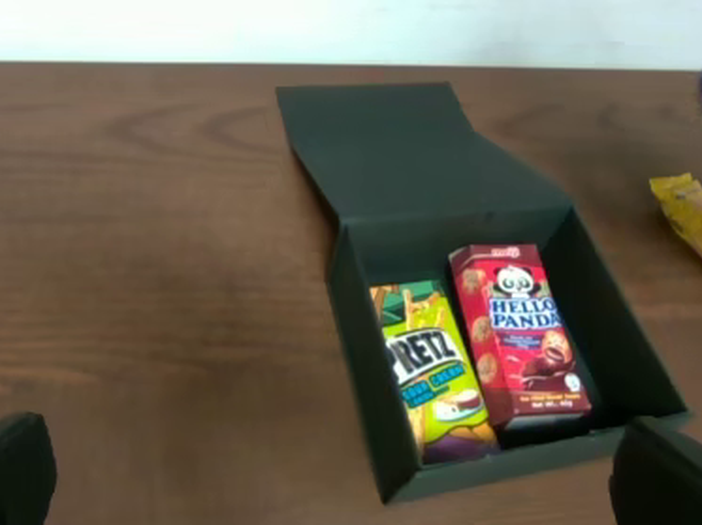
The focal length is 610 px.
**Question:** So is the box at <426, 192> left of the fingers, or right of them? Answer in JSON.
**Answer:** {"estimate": "right"}

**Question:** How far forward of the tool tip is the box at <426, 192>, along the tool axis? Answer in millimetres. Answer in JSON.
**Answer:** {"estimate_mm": 389}

